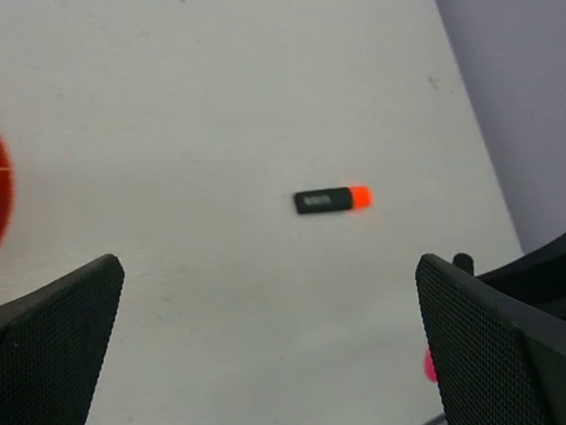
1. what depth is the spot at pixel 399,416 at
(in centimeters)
About 52.1cm.
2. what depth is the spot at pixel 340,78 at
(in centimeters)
About 63.8cm.
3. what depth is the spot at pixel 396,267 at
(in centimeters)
About 59.2cm.
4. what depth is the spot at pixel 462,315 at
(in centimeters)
About 11.1cm.
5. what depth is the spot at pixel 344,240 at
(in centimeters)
About 55.2cm.
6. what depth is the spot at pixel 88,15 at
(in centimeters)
About 44.1cm.
